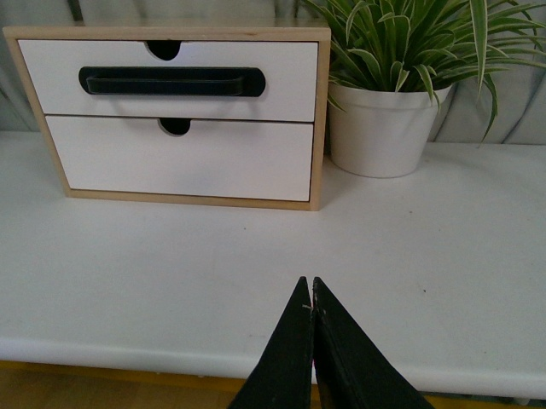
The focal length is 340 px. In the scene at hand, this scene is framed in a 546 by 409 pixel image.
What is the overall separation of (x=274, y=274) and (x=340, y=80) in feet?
0.925

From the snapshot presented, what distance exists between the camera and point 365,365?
0.215 ft

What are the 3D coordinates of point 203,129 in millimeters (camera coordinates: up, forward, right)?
(90, 388, -80)

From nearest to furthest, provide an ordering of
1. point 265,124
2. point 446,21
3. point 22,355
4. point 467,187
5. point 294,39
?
point 22,355 < point 294,39 < point 265,124 < point 446,21 < point 467,187

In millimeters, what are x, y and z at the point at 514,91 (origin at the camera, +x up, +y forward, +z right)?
(194, 556, 398)

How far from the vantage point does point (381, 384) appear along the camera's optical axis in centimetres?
6.1

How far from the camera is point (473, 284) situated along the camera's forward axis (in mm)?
323

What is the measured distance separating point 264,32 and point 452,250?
0.300m

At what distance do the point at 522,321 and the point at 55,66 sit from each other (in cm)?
52.0

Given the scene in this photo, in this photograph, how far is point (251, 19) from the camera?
18.92 inches

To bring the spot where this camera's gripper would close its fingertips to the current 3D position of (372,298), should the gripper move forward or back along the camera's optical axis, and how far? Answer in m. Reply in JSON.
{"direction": "forward", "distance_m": 0.209}

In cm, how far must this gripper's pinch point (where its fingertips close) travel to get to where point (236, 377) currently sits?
19.4

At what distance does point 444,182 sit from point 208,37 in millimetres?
380

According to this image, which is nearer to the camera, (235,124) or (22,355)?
(22,355)

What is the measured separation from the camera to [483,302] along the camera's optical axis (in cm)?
30.3

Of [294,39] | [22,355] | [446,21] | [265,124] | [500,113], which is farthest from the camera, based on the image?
[500,113]

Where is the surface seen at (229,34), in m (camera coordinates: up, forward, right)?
(0.171, 0.332, -0.043)

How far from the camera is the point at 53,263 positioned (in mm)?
356

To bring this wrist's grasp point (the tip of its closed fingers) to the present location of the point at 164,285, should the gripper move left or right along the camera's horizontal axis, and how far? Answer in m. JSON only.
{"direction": "left", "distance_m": 0.113}

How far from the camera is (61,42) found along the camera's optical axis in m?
0.352

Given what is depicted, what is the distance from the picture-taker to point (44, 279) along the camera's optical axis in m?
0.336

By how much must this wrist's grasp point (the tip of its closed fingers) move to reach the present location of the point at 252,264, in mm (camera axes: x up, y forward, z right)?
(-35, 251, -29)

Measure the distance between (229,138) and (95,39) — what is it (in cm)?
17.1

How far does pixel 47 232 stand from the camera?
1.319 ft

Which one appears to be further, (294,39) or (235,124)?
(235,124)

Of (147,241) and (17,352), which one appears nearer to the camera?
(17,352)

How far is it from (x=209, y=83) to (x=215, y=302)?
0.208 meters
